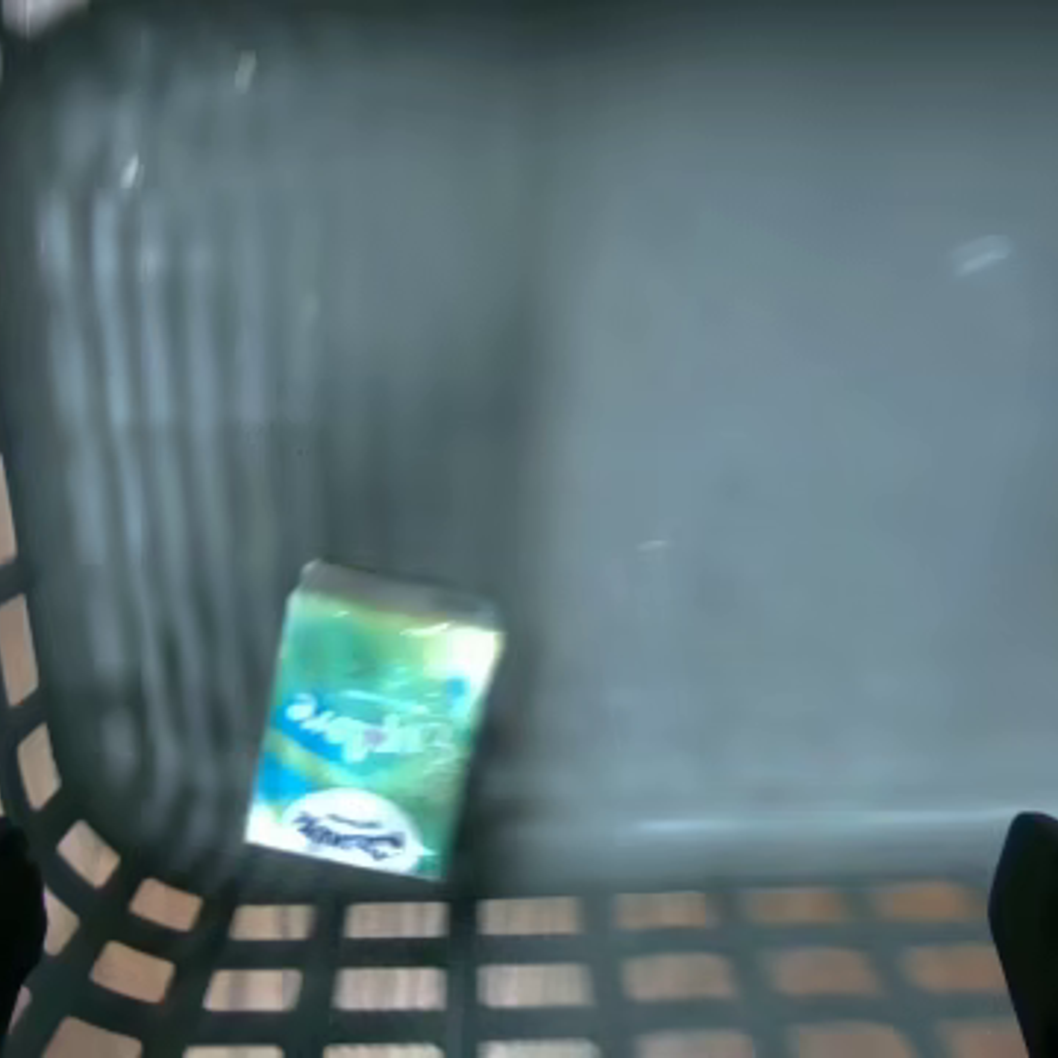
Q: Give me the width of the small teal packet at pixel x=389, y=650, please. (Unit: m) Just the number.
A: 0.051
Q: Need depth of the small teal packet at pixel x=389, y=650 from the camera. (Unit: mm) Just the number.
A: 233
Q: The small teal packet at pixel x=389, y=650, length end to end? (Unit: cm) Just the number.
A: 7.5
